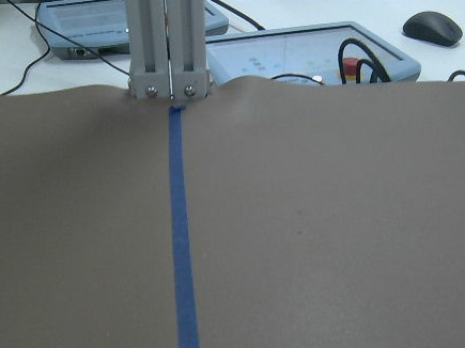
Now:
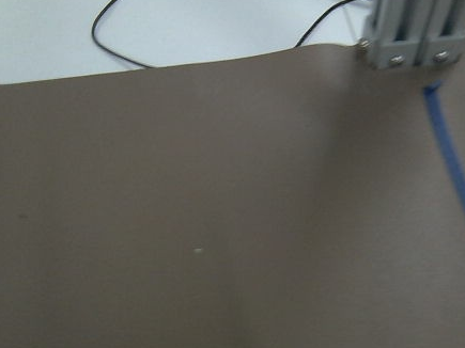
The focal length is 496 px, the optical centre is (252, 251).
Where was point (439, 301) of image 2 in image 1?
[123, 232]
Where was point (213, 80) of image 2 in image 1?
out of view
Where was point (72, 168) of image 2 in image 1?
out of view
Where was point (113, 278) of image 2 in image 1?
out of view
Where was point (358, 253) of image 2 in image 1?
[64, 201]
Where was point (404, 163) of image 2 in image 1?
[135, 150]
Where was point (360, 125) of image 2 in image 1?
[109, 128]
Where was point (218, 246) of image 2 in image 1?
out of view
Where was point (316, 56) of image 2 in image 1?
[93, 92]
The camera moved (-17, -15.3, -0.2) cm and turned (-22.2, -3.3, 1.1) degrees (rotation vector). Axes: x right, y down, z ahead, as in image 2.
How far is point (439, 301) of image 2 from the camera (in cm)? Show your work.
Match in image 1: (123, 232)
Lens distortion: small
With the camera's turn undone = (123, 232) rotated by (22.2, 3.3, -1.1) degrees = (140, 30)
Shift in x = 140 - 439 = -299 px
Pixels from centre = 140 - 252 = -112 px
Depth = (focal length · move right - pixels from centre · move ahead) / shift = (496 · (-17) - (-112) · (-0.2)) / (-299) = (-8432 - 22.4) / (-299) = -8454.4 / (-299) = 28.3 cm
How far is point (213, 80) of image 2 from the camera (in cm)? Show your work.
Match in image 1: out of view, so can't triangulate
Depth ≈ 35.9 cm
